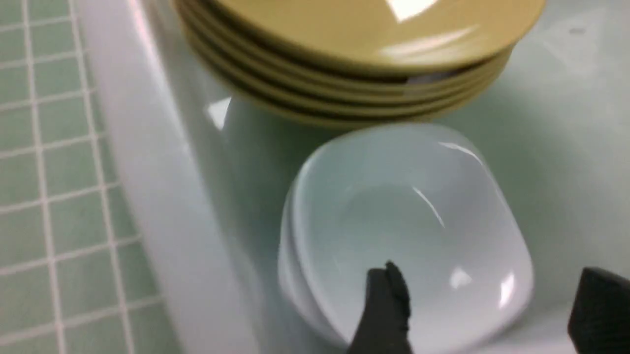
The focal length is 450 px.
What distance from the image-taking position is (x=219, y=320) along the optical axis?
0.296 m

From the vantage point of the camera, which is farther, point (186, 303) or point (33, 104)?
point (33, 104)

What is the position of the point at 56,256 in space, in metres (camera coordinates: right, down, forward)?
(-0.191, 0.051, 0.321)

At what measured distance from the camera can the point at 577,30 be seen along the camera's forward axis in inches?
17.69

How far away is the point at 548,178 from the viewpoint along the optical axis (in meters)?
0.363

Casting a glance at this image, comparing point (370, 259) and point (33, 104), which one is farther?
point (33, 104)

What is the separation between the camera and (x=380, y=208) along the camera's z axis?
1.038 feet

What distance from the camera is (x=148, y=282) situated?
31.0 centimetres

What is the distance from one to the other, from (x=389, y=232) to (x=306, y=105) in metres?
0.104

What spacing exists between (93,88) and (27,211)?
0.405ft

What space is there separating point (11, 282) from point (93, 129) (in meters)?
0.135

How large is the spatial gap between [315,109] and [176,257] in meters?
0.143

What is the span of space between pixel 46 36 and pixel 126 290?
0.279 metres

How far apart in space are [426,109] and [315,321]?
154 millimetres

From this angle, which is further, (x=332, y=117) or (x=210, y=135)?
(x=210, y=135)

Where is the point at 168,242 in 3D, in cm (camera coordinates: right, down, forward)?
(-11.2, 4.1, 32.0)

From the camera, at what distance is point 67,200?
343 mm

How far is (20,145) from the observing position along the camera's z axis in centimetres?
36.6

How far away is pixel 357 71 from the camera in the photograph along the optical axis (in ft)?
0.871

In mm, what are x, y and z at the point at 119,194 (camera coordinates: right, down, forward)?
(-159, 7, 349)

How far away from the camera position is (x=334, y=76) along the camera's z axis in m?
0.264
